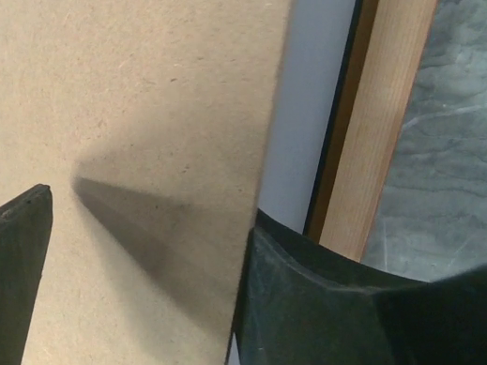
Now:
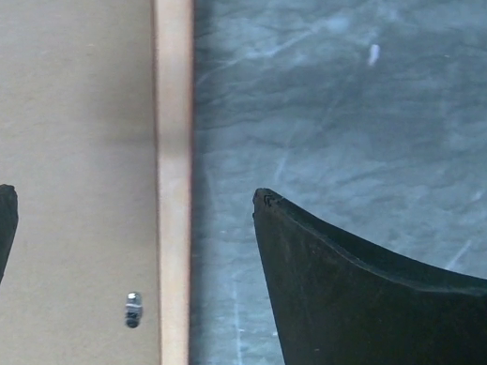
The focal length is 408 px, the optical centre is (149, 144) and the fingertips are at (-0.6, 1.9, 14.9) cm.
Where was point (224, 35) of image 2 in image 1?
[462, 71]
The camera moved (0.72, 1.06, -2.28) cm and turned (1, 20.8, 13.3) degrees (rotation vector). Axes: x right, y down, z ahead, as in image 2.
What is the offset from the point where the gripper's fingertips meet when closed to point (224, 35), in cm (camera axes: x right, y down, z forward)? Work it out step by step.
Same point in image 1: (462, 71)
Lens distortion: small
Corrected for the turn = (462, 71) rotated by (-1, -20.8, -13.3) degrees = (253, 47)
Parallax in x = 253 − 224 = 29 px
Pixels from centre = 253 − 149 = 104 px
Depth = (focal length × move right − pixels from centre × move ahead) / parallax = (408 × 0.72 − 104 × (-2.28)) / 29 = (293.76 − (-237.12)) / 29 = 530.88 / 29 = 18.3 cm
Right of the camera = (x − centre x) × depth / focal length = (224 − 149) × 18.3 / 408 = 3.4 cm
Down from the camera = (y − centre y) × depth / focal length = (35 − 144) × 18.3 / 408 = -4.9 cm
From the fingertips = (right, down, depth) − fingertips = (3.4, -4.9, 18.3) − (-0.6, 1.9, 14.9) = (4.0, -6.8, 3.4) cm
Would the fingertips close on that exact spot? no
